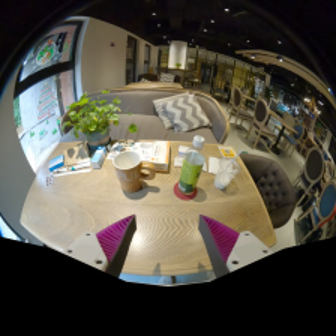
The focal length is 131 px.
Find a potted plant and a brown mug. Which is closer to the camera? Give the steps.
Potted plant: pixel (93, 116), depth: about 47.0 cm
Brown mug: pixel (129, 170), depth: about 37.0 cm
Comparison: 37.0 < 47.0
Closer: brown mug
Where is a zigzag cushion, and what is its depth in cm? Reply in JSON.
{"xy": [180, 110], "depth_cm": 122.0}
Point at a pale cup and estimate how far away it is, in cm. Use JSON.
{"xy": [225, 173], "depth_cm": 43.8}
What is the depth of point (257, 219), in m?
0.398
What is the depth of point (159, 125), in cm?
130.1
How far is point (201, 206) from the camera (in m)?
0.441
